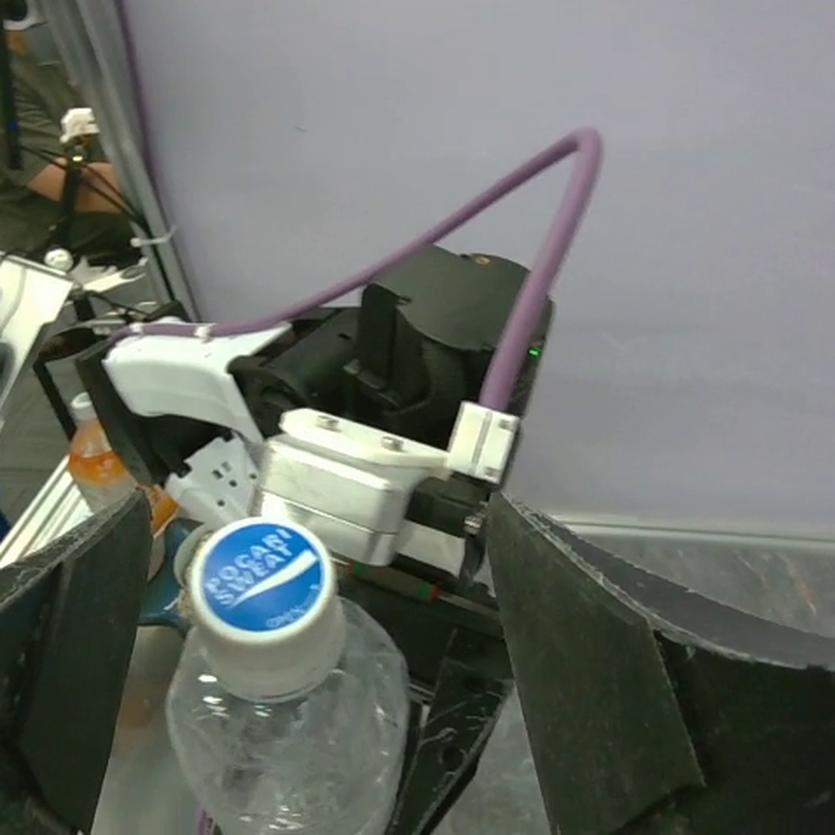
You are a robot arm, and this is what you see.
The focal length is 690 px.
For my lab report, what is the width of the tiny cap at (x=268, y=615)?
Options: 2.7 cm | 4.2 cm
2.7 cm
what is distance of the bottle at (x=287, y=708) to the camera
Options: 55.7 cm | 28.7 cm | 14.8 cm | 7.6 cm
14.8 cm
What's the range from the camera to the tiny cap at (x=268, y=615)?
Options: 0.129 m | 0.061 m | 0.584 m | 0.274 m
0.129 m
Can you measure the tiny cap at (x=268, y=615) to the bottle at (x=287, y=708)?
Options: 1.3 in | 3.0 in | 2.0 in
1.3 in
